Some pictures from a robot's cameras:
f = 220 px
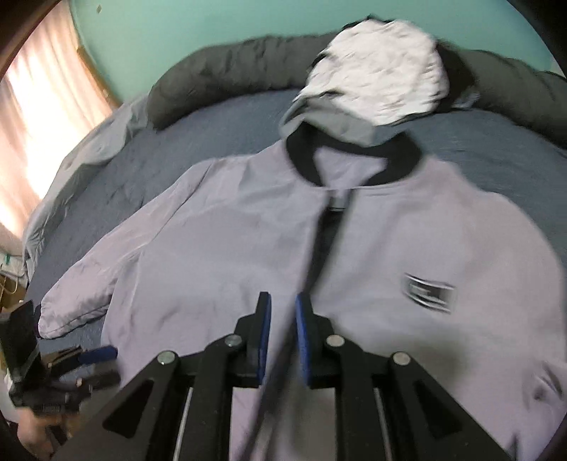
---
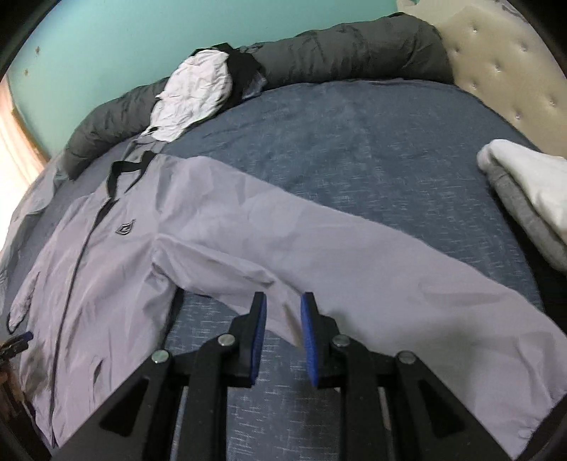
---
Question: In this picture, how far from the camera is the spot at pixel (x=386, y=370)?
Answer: Around 2.4 inches.

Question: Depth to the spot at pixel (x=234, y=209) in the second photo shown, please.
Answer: Around 8.7 inches.

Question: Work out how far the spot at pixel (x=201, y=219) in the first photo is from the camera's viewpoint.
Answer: Around 9.7 inches.

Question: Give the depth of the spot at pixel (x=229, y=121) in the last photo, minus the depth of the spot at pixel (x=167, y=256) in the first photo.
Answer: 8.7 inches.

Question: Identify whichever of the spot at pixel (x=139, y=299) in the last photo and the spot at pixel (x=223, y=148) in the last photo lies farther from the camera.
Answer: The spot at pixel (x=223, y=148) in the last photo.

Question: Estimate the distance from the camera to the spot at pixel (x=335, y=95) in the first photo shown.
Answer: Around 14.6 inches.

